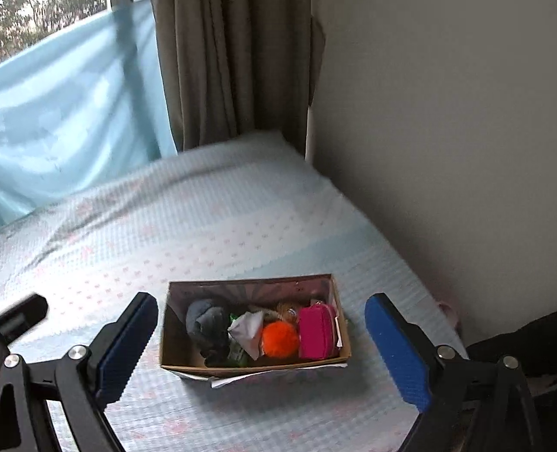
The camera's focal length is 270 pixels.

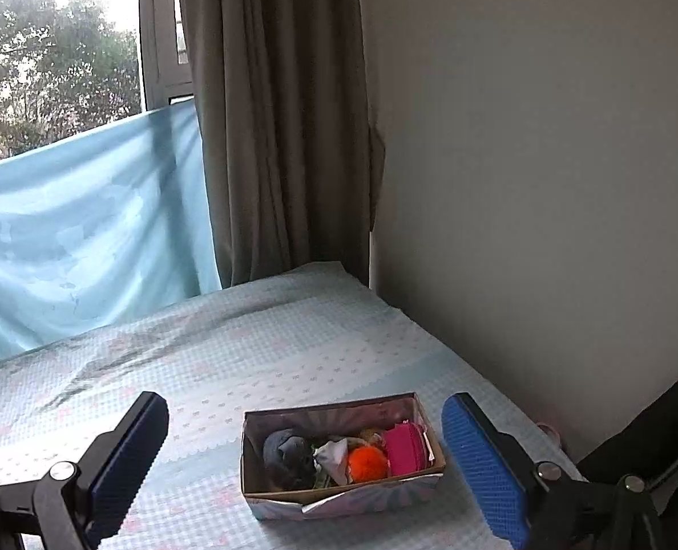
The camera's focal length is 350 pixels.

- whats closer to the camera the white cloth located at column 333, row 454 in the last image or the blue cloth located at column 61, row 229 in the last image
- the white cloth
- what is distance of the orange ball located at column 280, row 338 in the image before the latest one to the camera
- 431 millimeters
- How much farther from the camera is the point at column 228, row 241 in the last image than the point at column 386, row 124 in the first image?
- 378 millimeters
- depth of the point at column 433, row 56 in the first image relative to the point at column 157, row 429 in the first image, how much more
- 104 millimeters
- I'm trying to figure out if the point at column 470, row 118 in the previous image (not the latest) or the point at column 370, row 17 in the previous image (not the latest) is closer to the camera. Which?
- the point at column 470, row 118 in the previous image (not the latest)
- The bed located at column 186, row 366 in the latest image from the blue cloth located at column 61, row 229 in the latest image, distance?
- 657 millimeters
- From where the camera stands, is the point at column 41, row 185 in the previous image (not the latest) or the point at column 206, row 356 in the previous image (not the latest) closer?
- the point at column 206, row 356 in the previous image (not the latest)
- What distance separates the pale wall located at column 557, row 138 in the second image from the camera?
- 570 millimeters
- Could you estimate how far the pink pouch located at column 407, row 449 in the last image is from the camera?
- 517 millimeters
